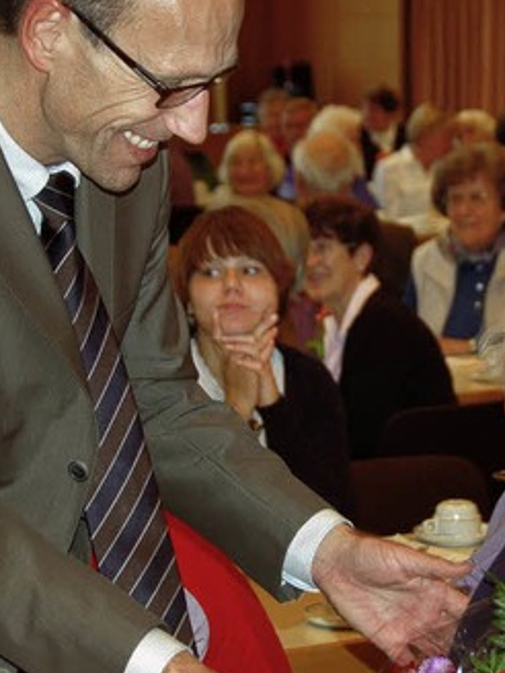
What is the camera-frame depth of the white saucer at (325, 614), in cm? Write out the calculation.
Edge pixels: (305, 619), (348, 623)
Real size across the line of sight ~ 8.6 cm
Size in pixels = sqrt((348 - 305)**2 + (623 - 619)**2) = 43 px
Focal length ~ 1880 px
Distance = focal length * real size / size in pixels = 1880 * 8.6 / 43 = 376.0 cm
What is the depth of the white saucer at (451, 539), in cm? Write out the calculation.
Edge pixels: (410, 533), (484, 535)
Real size across the line of sight ~ 16.7 cm
Size in pixels = sqrt((484 - 410)**2 + (535 - 533)**2) = 74 px
Distance = focal length * real size / size in pixels = 1880 * 16.7 / 74 = 424.3 cm
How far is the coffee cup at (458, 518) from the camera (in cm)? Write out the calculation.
Edge pixels: (422, 524), (485, 525)
Real size across the line of sight ~ 14.2 cm
Size in pixels = sqrt((485 - 422)**2 + (525 - 524)**2) = 63 px
Distance = focal length * real size / size in pixels = 1880 * 14.2 / 63 = 423.7 cm
